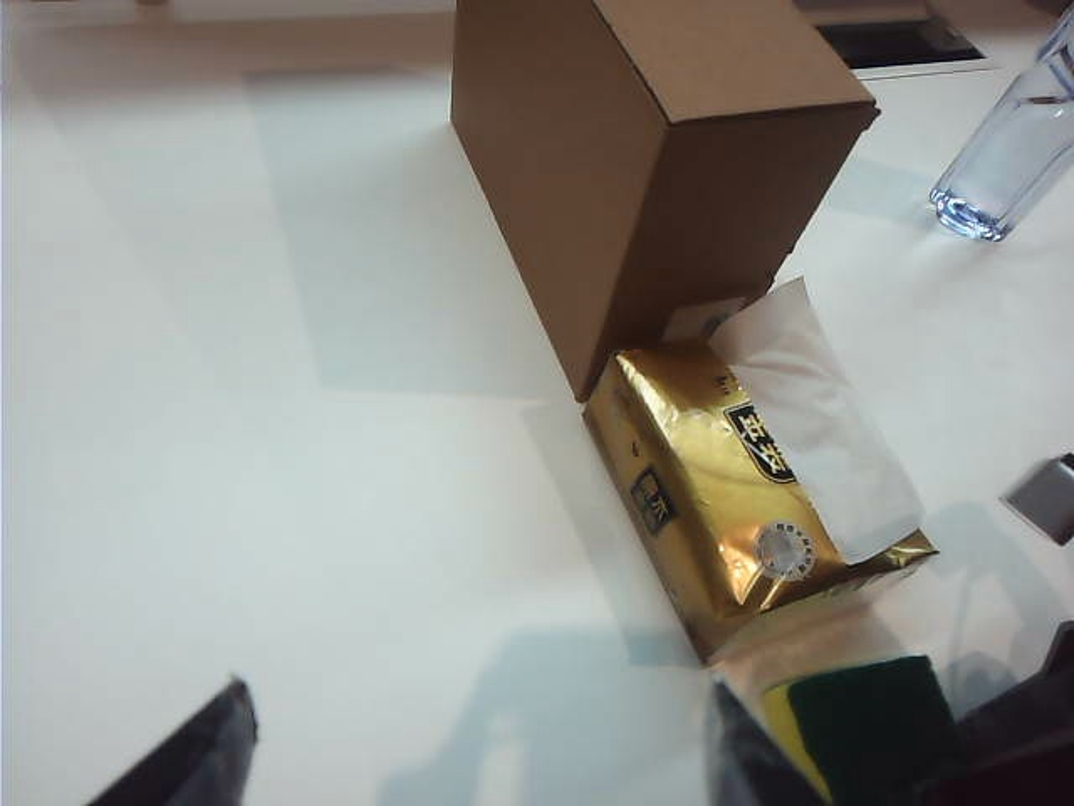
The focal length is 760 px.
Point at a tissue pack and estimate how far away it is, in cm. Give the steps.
Location: (740, 546)
Edges: (692, 342), (813, 597)
Apparent size = √((813 - 692)² + (597 - 342)²) = 282 px
Actual size ≈ 12.5 cm
Depth = focal length · actual size / apparent size = 760 · 12.5 / 282 = 33.7 cm
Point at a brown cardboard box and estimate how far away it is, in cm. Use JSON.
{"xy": [658, 146], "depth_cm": 27.0}
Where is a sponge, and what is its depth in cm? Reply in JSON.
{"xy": [866, 731], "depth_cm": 30.3}
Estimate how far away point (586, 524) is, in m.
0.36
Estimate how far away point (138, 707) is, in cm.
28.6
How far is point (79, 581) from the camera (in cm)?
30.7
